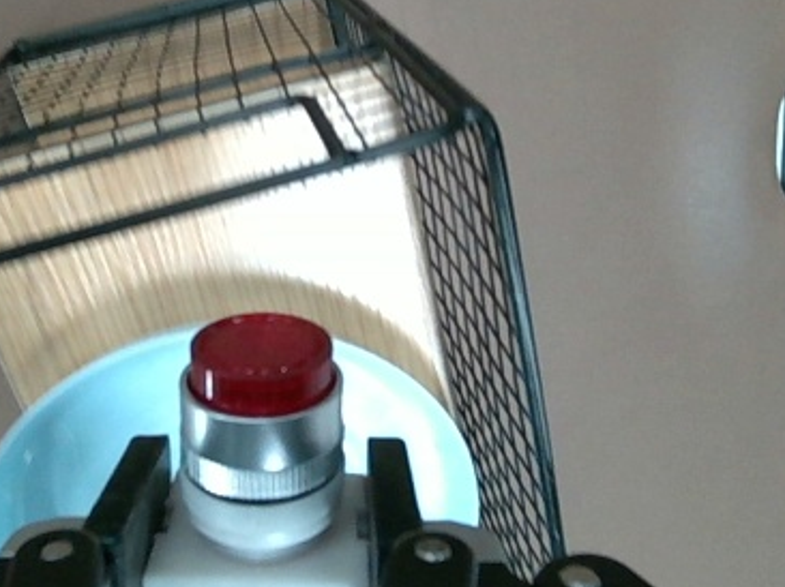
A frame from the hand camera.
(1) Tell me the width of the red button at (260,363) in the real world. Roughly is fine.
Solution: 23 millimeters
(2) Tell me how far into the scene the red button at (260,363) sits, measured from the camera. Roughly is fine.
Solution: 132 millimeters
